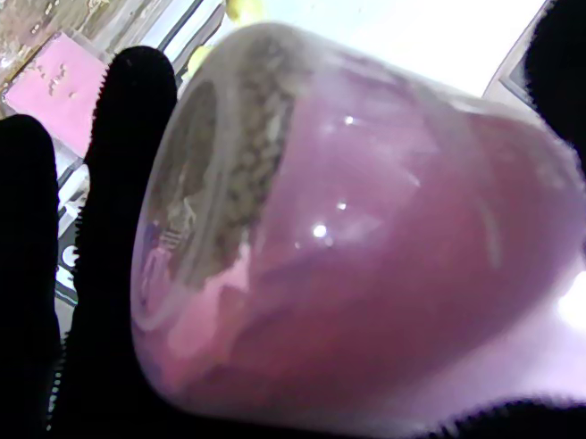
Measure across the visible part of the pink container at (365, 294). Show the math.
True span ~ 6.1 cm
Edge pixels: (361, 434), (407, 73)
Span in the image = sqrt((407 - 361)**2 + (434 - 73)**2) = 364 px
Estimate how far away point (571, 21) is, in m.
0.067
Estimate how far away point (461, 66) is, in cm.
54.8
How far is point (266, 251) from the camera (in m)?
0.070
